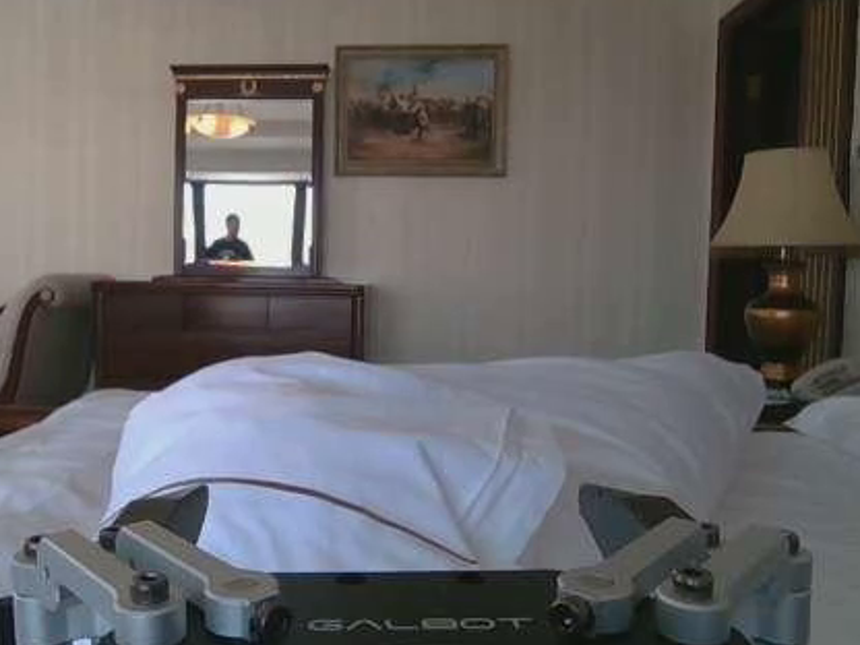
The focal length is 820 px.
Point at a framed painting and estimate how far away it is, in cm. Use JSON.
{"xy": [418, 106], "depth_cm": 381.1}
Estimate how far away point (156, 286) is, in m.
3.464
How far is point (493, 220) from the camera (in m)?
3.817
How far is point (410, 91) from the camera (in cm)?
381.1
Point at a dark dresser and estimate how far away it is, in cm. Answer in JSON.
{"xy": [170, 325], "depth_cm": 346.8}
